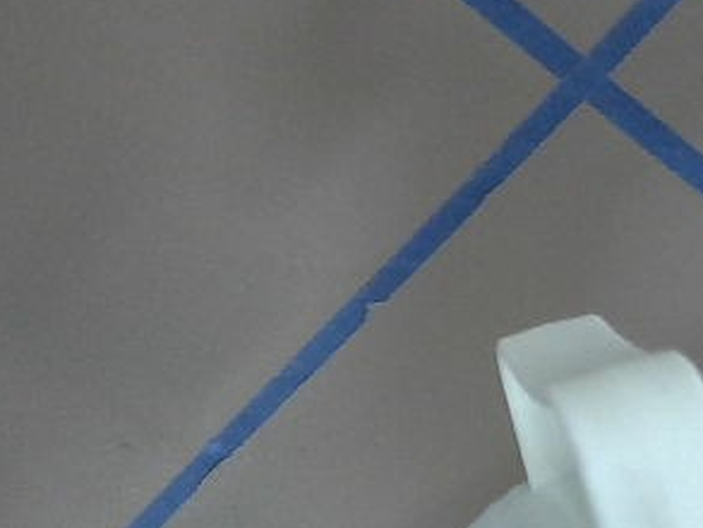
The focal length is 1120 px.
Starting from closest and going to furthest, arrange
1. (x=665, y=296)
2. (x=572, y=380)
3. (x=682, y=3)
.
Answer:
(x=572, y=380), (x=682, y=3), (x=665, y=296)

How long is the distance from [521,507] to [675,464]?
4.3cm

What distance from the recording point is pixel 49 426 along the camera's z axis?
0.393 meters

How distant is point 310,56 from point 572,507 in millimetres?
181

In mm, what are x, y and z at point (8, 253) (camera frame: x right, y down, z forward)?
(-109, -4, 358)

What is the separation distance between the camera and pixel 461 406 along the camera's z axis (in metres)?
0.392

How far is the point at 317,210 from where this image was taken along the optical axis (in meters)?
0.352

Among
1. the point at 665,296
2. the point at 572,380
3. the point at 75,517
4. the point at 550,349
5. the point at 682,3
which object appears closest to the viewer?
the point at 572,380

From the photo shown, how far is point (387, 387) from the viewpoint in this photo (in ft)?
1.271

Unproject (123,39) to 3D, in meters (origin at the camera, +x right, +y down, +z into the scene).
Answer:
(-0.066, -0.065, 0.323)

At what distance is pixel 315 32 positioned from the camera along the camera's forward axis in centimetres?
32.3

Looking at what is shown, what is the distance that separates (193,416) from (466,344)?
99mm

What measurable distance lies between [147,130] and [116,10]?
37 millimetres

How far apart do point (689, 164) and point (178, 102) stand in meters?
0.159

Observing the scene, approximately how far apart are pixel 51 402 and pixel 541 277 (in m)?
0.173

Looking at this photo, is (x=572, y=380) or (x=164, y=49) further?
(x=164, y=49)

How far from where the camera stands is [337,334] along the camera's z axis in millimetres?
376

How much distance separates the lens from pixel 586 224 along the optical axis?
35.7cm

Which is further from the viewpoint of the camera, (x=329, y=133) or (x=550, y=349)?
(x=329, y=133)

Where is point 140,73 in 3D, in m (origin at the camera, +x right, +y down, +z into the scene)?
(-0.062, -0.056, 0.328)

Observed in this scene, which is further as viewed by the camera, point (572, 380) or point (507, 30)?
point (507, 30)

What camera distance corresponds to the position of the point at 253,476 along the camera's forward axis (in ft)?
1.335

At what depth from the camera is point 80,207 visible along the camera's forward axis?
1.149 ft
